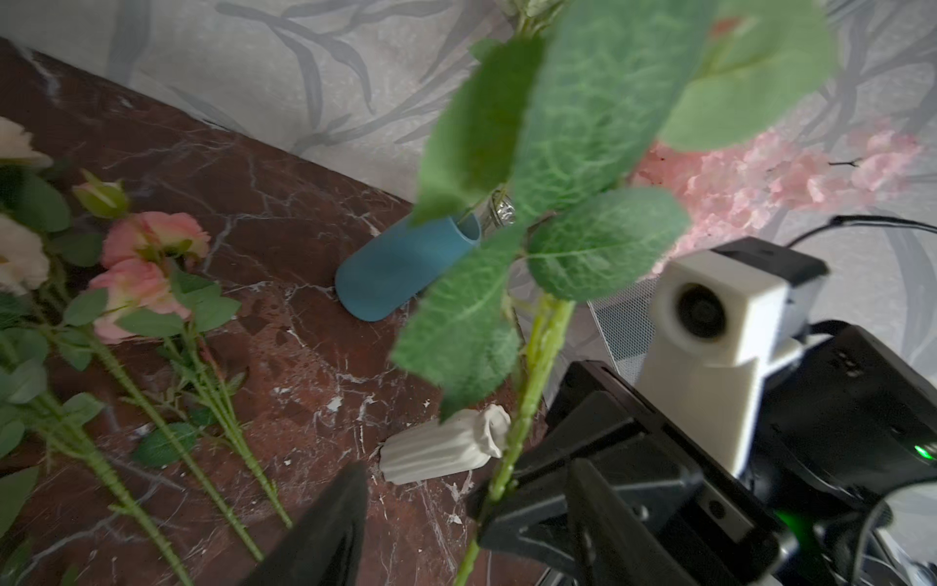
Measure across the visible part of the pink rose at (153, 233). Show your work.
Real span ≈ 4.2 cm
Edges: (151, 211), (156, 259)
Span in the image = √((156 − 151)² + (259 − 211)²) = 48 px
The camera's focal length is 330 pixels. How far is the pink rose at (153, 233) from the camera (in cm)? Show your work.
Distance from the camera = focal length × real span ÷ span in the image = 330 × 4.2 ÷ 48 = 28.9 cm
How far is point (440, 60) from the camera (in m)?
0.493
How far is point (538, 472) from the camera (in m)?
0.124
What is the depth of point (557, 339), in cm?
9.5
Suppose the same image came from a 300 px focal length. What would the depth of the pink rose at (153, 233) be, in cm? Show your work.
Distance from the camera = focal length × real span ÷ span in the image = 300 × 4.2 ÷ 48 = 26.2 cm
